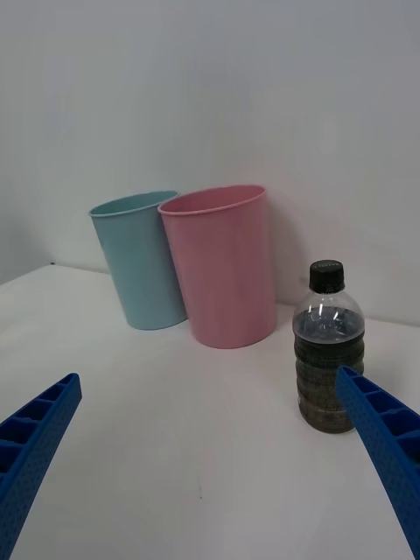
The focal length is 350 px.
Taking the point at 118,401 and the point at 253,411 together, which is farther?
the point at 118,401

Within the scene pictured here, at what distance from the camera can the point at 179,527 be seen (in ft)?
0.991

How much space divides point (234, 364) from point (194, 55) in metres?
0.476

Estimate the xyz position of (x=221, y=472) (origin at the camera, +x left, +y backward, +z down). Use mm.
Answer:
(-15, -343, 191)

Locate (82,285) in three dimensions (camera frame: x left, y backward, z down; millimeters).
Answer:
(324, -901, 8)

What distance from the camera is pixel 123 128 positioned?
0.680m

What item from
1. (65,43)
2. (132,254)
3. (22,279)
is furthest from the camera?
(22,279)

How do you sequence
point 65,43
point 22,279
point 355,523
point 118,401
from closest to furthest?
point 355,523, point 118,401, point 65,43, point 22,279

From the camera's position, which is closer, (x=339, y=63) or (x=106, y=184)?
(x=339, y=63)

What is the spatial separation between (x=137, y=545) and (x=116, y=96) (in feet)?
2.289

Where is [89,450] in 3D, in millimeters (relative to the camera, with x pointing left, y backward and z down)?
(137, -399, 196)

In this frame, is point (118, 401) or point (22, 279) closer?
point (118, 401)

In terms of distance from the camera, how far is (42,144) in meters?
0.867

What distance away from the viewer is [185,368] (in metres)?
0.506

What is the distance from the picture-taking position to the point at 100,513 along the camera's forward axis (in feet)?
1.073

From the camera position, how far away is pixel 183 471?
0.353 m

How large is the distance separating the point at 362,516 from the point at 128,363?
370 mm

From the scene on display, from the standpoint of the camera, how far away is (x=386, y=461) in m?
0.098

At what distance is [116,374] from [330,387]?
32.2 cm

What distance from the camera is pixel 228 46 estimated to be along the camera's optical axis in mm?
493

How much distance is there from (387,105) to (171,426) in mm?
469

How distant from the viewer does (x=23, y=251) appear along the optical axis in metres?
1.211

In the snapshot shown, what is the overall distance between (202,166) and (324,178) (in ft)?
0.710
